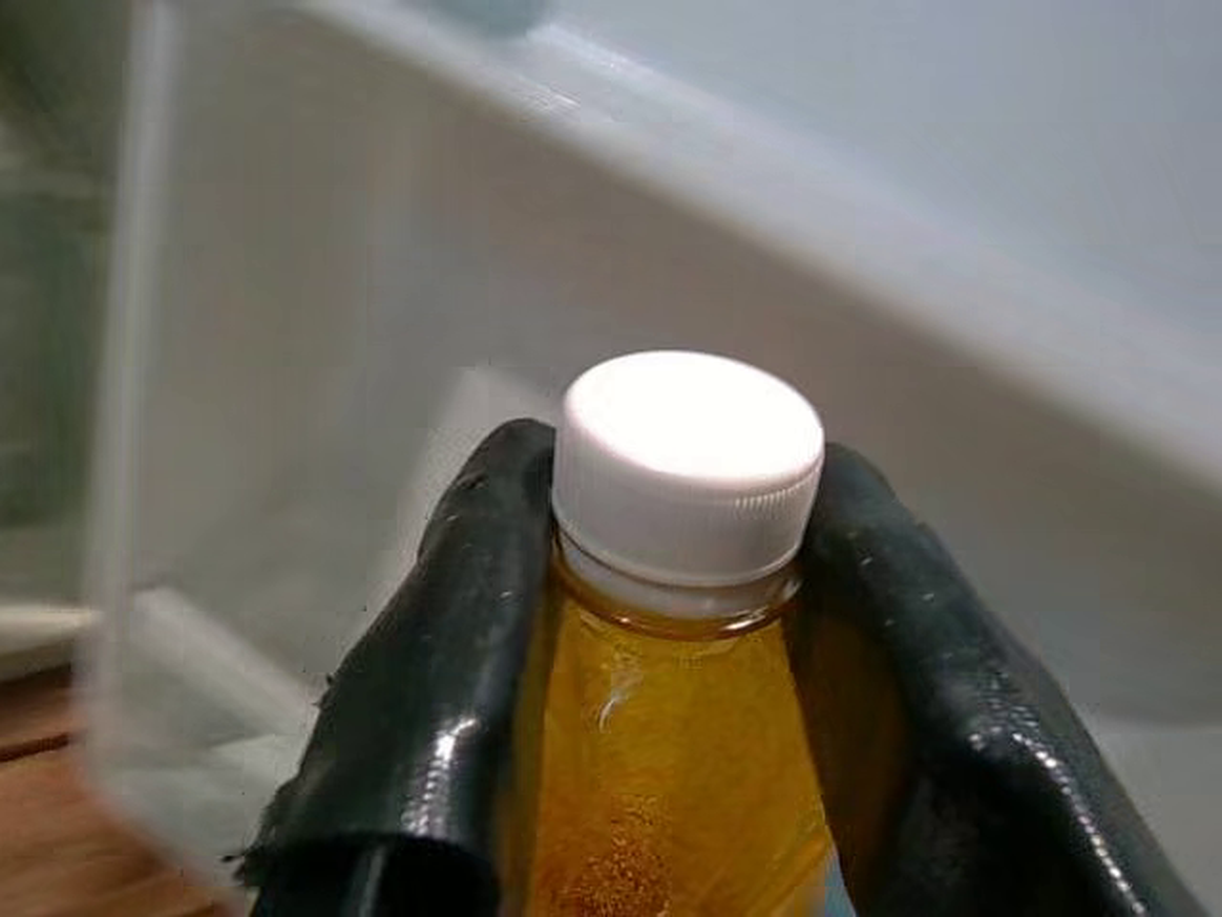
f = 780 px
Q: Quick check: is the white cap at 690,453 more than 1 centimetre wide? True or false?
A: True.
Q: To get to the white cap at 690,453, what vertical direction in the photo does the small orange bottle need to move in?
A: up
